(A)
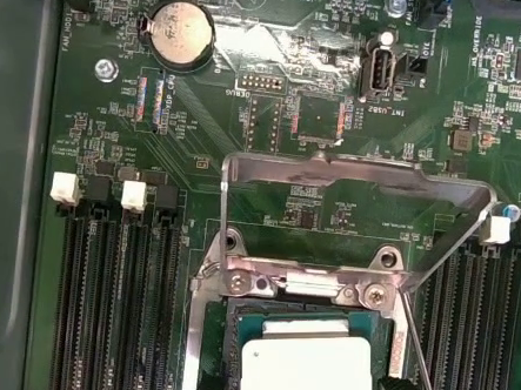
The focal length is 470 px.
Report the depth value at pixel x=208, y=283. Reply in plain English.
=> Approximately 6.2 inches.
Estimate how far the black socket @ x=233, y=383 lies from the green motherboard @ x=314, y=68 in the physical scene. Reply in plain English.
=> Somewhere around 4.3 inches.
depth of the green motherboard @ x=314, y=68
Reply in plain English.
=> Maybe 6.4 inches.
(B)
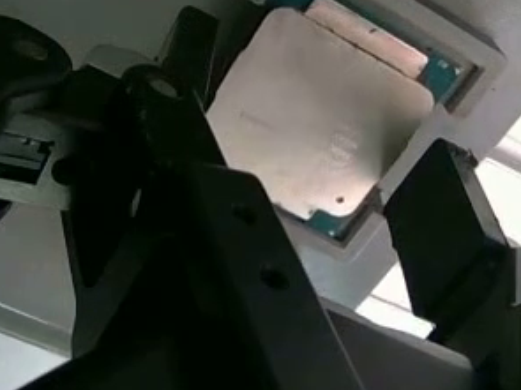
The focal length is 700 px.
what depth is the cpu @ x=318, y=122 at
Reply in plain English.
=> Maybe 6.1 inches.
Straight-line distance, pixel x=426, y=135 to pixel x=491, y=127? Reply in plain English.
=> About 0.7 inches apart.
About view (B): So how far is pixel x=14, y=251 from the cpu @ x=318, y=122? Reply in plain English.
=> The distance is about 3.7 inches.
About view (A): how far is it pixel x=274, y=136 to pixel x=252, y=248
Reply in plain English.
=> Just about 1.5 inches.
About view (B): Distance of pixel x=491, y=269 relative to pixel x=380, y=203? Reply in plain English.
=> Roughly 2.1 inches.
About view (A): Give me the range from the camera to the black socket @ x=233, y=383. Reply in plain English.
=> I'd estimate 6.0 inches.
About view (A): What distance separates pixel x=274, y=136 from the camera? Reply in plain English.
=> Looks like 6.3 inches.
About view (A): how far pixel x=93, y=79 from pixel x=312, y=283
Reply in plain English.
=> It comes to 3.9 inches.
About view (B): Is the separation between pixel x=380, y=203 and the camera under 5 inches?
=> Nope.
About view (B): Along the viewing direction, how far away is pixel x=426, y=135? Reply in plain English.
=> The camera is 6.7 inches from pixel x=426, y=135.
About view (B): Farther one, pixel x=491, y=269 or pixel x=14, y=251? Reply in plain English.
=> Pixel x=14, y=251 is the farther one.
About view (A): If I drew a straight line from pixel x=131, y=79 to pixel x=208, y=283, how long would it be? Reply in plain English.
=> roughly 2.9 inches
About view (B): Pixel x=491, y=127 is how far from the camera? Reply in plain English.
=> Depth: 6.7 inches.
